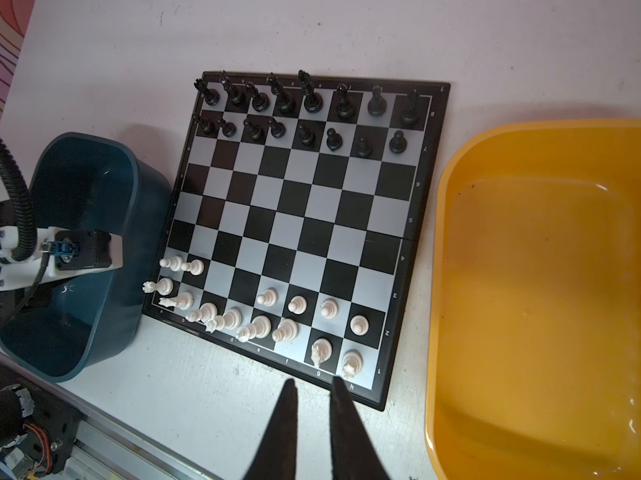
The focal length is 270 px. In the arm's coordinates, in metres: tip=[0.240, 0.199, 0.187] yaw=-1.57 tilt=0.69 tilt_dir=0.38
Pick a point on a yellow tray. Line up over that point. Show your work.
Yellow tray: at (563, 249)
Going straight down, the gripper lands at: (356, 328)
Gap right in the image ≈ 0.168 m
Gap up in the image ≈ 0.061 m
Image right, in the arm's axes = (cos(yaw), sin(yaw)) = (cos(-1.57), sin(-1.57)) = (0.001, -1.000)
Image up, in the arm's axes = (-sin(yaw), cos(yaw)) = (1.000, 0.001)
Move = gap right × image right + gap up × image up = 0.168 × (0.001, -1.000) + 0.061 × (1.000, 0.001) = (0.061, -0.168) m
New position = tip + move = (0.240, 0.199) + (0.061, -0.168) = (0.301, 0.031) m
Length of the move = √(0.061² + (-0.168)²) = 0.179 m
Already lined up (within 0.02 m)? 0.179 ≥ 0.02, so no
